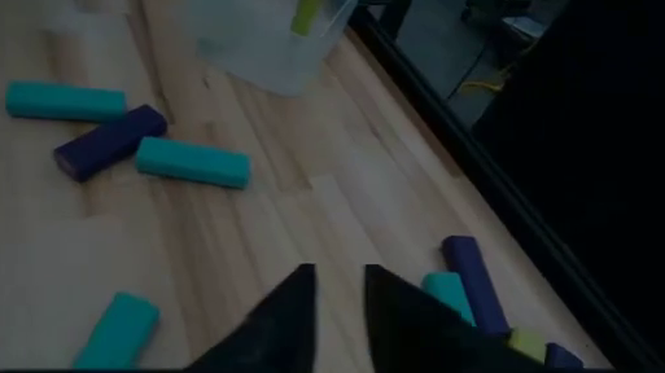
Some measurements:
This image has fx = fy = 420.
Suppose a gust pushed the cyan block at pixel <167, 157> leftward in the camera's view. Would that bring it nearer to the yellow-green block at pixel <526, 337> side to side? no
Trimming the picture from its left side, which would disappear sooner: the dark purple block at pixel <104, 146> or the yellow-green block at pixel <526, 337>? the dark purple block
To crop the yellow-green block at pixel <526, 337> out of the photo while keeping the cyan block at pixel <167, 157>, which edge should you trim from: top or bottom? bottom
